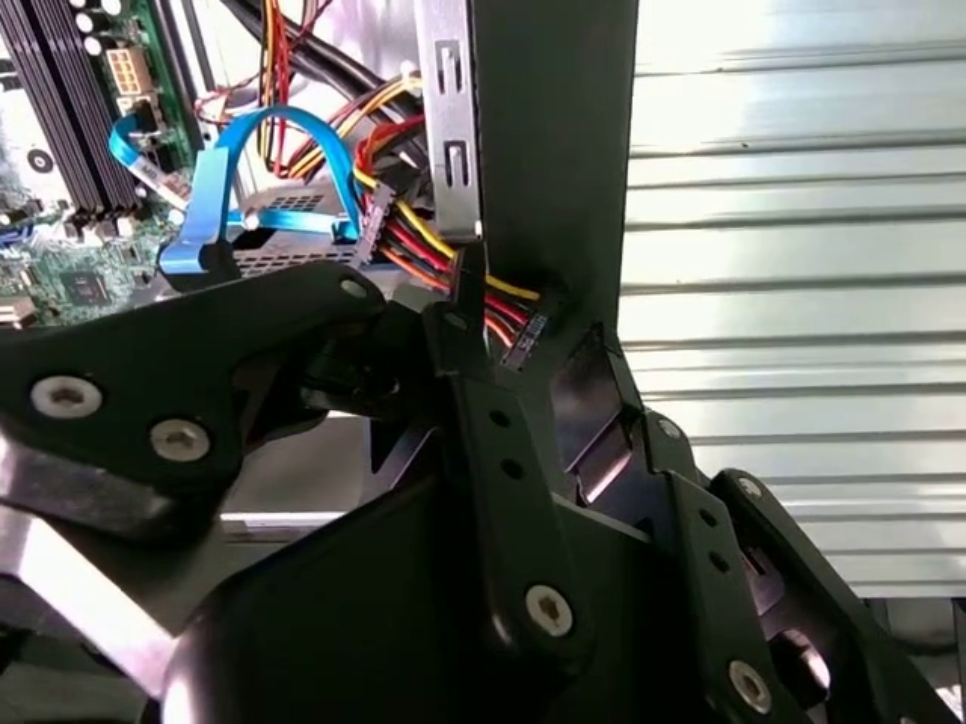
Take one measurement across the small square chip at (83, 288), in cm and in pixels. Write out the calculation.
Physical size ≈ 2.4 cm
Edges: (65, 288), (106, 288)
Size in pixels = 106 − 65 = 41 px
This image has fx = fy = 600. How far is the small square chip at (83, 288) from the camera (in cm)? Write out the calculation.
Distance from the camera = focal length × physical size ÷ size in pixels = 600 × 2.4 ÷ 41 = 35.1 cm
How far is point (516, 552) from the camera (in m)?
0.071
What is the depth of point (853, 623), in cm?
8.9
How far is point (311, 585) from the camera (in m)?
0.063
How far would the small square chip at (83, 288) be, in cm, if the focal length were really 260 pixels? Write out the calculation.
Distance from the camera = focal length × physical size ÷ size in pixels = 260 × 2.4 ÷ 41 = 15.2 cm
